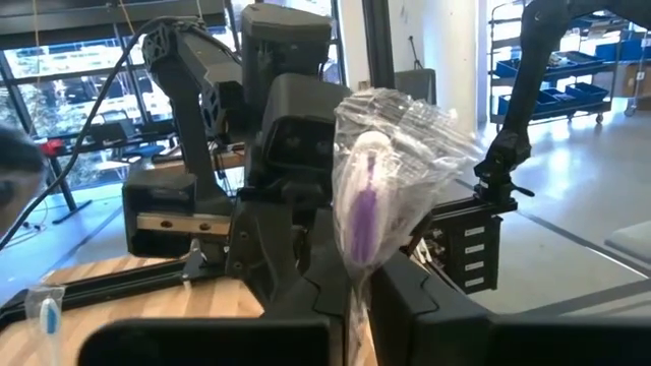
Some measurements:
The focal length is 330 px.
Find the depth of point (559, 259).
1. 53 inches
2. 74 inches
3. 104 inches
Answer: 2.
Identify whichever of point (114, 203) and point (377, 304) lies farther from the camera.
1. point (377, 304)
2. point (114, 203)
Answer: 2.
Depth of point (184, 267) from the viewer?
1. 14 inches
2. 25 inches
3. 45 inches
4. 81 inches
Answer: 2.
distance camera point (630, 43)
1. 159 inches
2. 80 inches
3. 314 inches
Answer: 1.
